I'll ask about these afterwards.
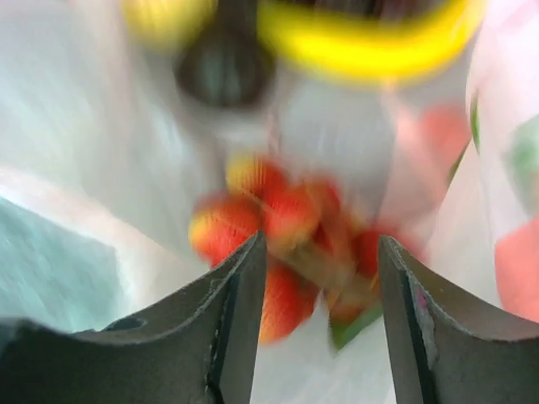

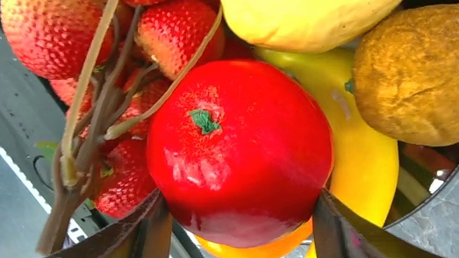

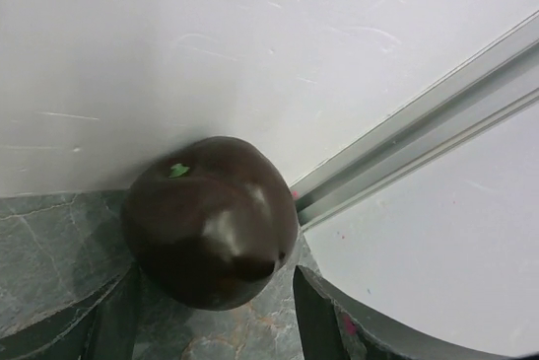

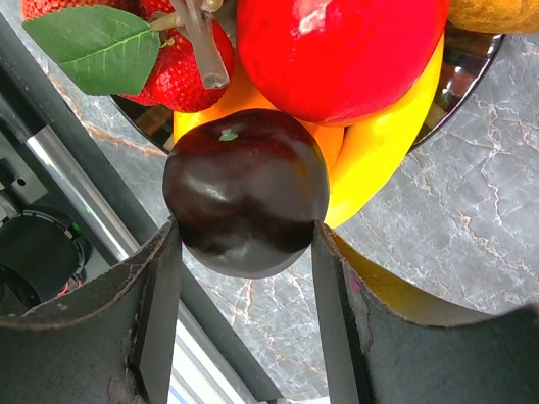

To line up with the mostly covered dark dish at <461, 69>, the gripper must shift right.
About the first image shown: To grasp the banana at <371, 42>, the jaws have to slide right.
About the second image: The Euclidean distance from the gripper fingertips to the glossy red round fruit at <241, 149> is 0.036 metres.
